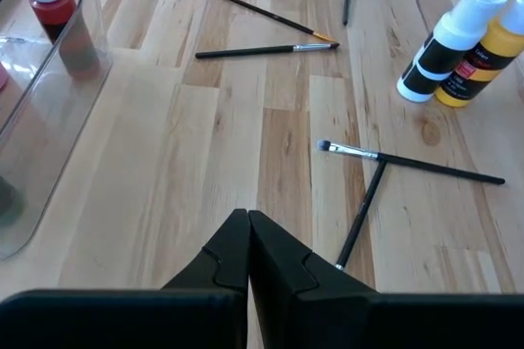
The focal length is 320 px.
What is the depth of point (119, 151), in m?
0.276
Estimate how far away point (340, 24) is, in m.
0.364
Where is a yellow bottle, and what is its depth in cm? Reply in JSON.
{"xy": [505, 40], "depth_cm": 24.4}
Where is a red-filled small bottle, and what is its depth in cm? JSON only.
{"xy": [78, 45], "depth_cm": 25.4}
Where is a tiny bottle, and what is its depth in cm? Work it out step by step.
Location: (459, 30)
Edge pixels: (434, 29), (463, 53)
Size in the image = √((463 - 434)² + (53 - 29)²) = 38 px
Real size ≈ 3.1 cm
Distance = focal length × real size / size in the image = 320 × 3.1 / 38 = 26.1 cm
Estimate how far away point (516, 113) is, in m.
0.302
